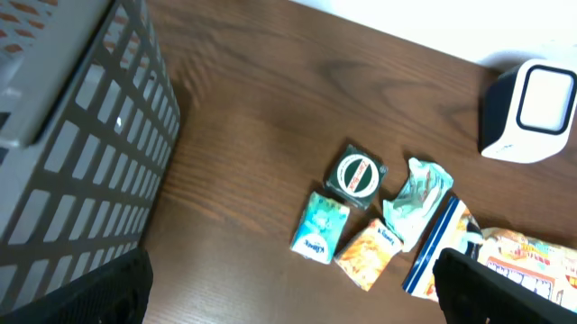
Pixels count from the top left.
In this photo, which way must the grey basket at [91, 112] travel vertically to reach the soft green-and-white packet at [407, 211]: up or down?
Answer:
down
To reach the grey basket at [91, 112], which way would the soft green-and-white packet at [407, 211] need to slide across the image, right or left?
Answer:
left
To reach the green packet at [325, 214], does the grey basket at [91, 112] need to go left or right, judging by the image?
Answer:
right
